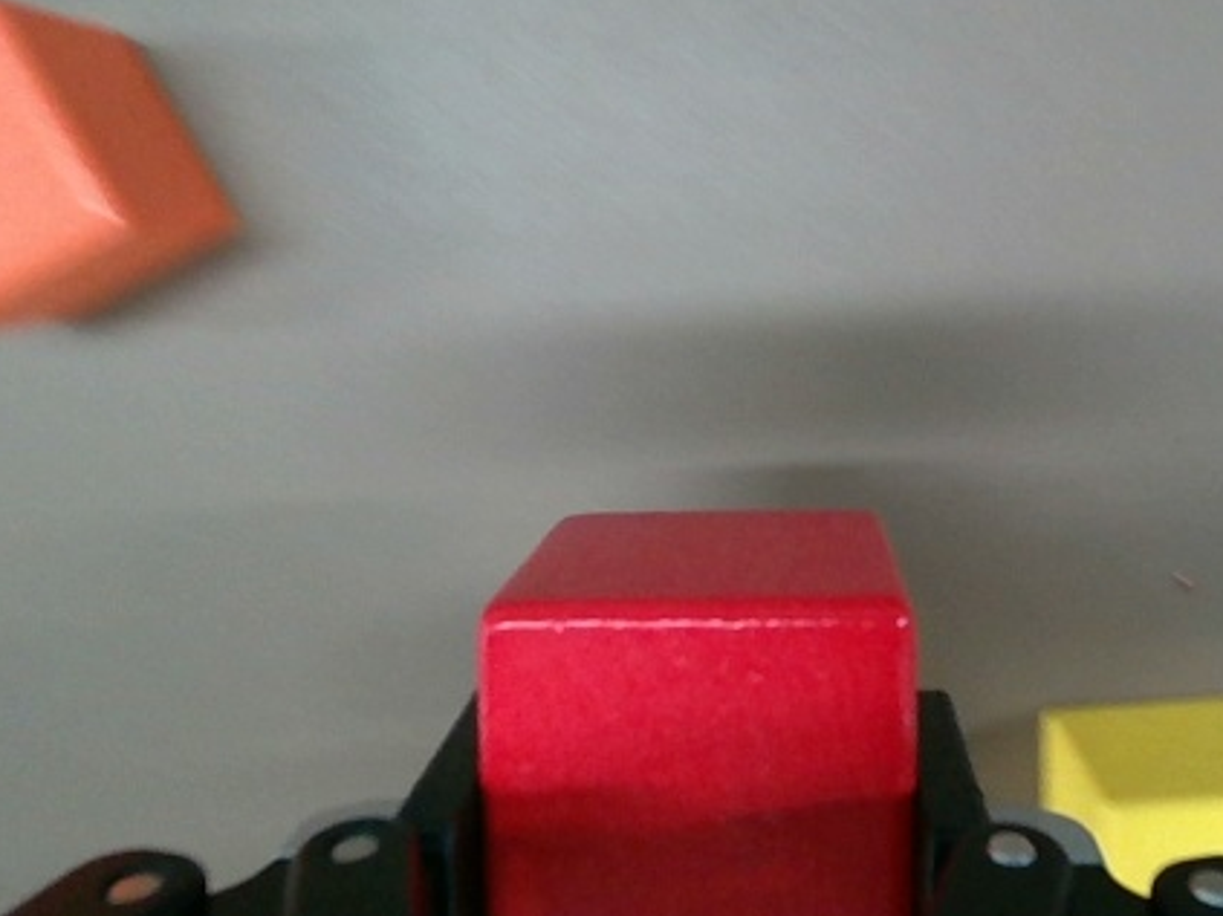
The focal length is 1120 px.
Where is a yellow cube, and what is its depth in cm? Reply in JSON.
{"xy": [1172, 781], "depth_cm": 23.4}
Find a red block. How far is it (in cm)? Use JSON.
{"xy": [698, 680], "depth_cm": 13.1}
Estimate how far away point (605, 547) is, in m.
0.157
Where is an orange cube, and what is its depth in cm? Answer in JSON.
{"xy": [30, 180], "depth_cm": 20.8}
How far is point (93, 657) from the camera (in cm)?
26.6
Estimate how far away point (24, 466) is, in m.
0.260
